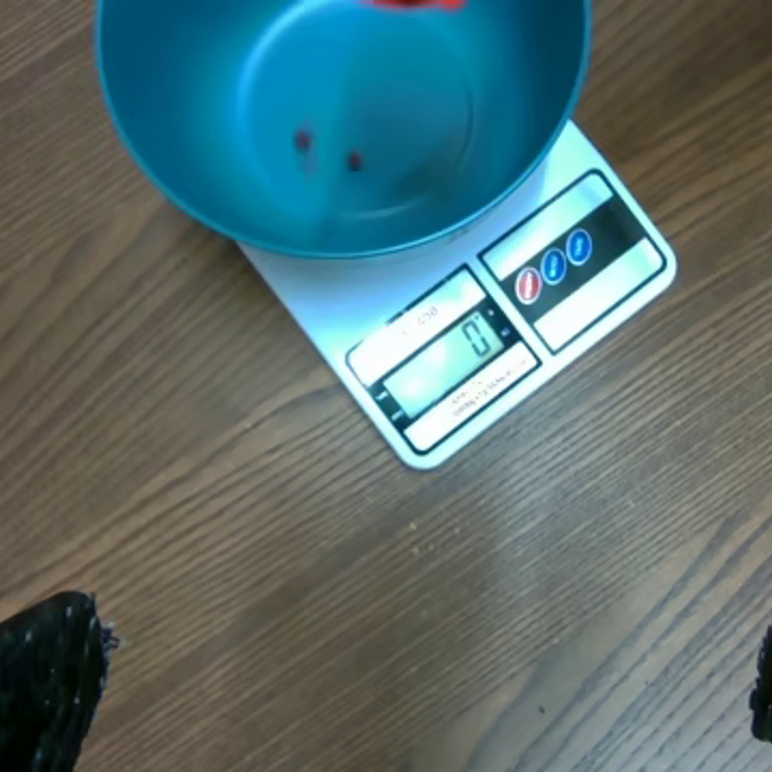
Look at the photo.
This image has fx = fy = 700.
Distance from the claw tips to the white scale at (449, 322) is estimated at 217mm.
The distance from the fingertips to the blue bowl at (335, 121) is 254mm.
